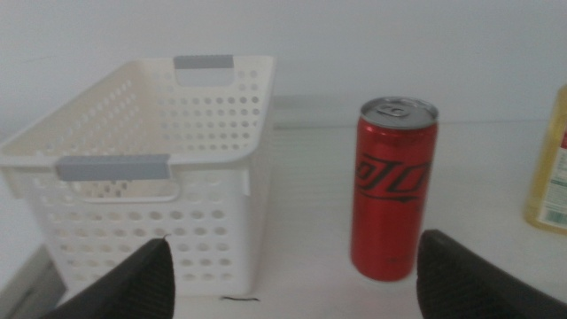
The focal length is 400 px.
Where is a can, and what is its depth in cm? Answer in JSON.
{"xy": [396, 133], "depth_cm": 26.4}
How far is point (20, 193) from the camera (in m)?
0.268
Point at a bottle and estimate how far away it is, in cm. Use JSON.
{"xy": [546, 203], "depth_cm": 38.3}
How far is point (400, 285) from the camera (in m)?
0.344
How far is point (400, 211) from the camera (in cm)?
29.7
